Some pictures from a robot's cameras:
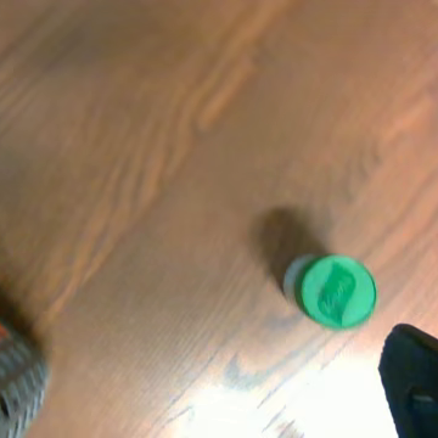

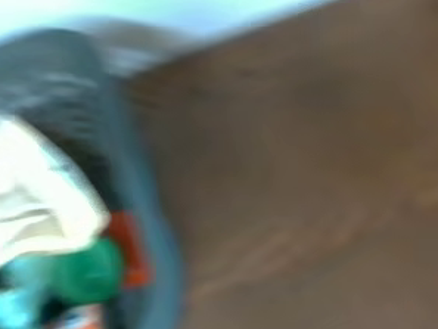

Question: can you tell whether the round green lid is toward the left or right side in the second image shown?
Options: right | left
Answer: left

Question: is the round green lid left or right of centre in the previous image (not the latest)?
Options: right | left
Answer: right

